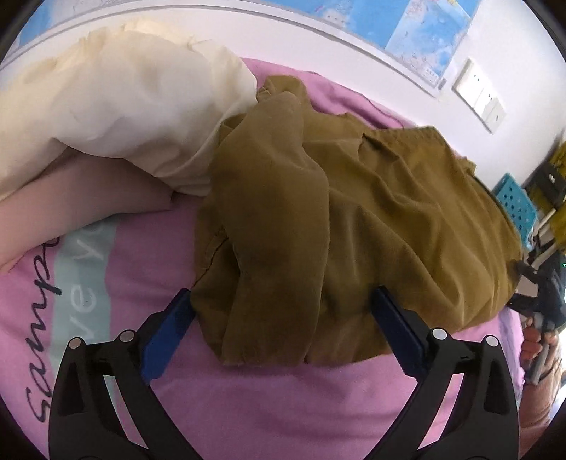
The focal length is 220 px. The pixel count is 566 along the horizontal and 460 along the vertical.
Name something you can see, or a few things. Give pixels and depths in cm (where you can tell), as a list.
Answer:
- olive-brown garment (354,219)
- cream pillow (117,106): 6.3 cm
- pink bedspread (283,400): 9.3 cm

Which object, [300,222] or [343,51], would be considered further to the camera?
[343,51]

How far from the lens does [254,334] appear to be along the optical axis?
3.46 inches

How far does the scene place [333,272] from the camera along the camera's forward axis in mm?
102

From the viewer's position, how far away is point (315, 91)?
0.26 meters

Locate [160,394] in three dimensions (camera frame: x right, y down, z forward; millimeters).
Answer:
(-63, 86, 74)

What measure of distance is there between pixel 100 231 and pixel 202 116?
100mm

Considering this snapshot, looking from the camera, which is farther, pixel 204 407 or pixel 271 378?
pixel 271 378

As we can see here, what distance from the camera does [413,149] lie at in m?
0.21

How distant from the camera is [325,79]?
10.04 inches

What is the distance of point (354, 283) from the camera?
4.12 inches

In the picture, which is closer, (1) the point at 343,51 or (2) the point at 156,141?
(2) the point at 156,141

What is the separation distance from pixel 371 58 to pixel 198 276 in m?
0.35

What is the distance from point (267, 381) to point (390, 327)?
71 millimetres

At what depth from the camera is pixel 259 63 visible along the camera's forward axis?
224 mm

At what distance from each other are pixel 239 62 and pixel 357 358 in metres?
0.23

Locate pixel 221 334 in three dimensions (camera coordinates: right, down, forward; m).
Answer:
(-0.030, 0.052, 0.093)

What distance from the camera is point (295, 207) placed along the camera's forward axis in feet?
0.28
